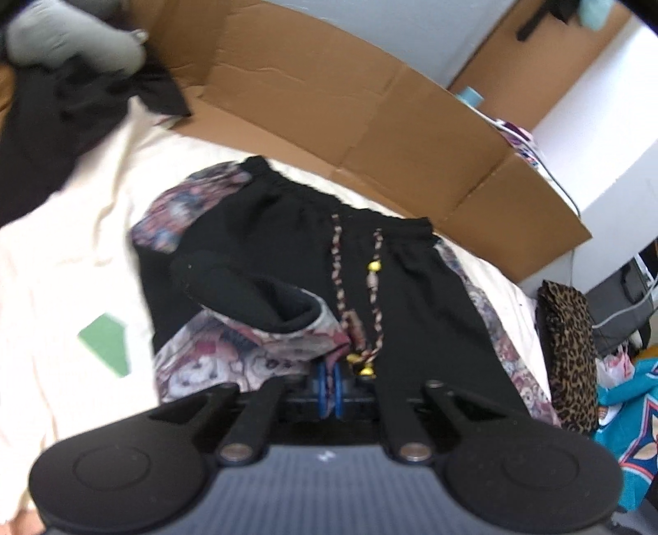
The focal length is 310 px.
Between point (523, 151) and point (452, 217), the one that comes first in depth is point (523, 151).
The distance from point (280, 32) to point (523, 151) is 45.1 cm.
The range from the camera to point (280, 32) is 36.2 cm.
